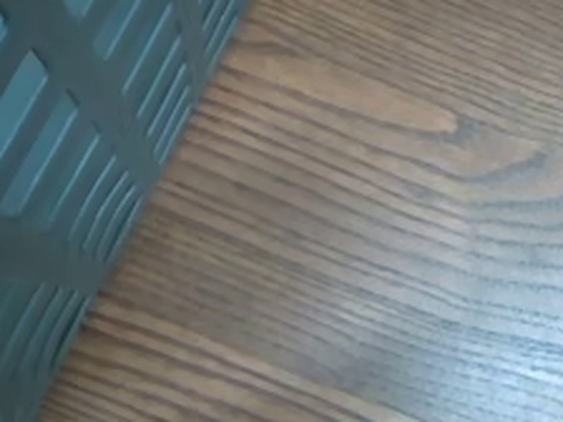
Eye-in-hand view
* **depth reading for the surface at (164, 184):** 34 cm
* **camera depth of the surface at (282, 167):** 34 cm
* **Distance (the surface at (423, 380), the surface at (219, 398)):** 8 cm
* **the surface at (41, 405) depth estimate:** 30 cm
* **the surface at (415, 33) camera range:** 35 cm
* **the surface at (423, 159) camera range:** 34 cm
* **camera-to-surface at (423, 380) distance:** 32 cm
* **the surface at (219, 398) depth estimate:** 32 cm
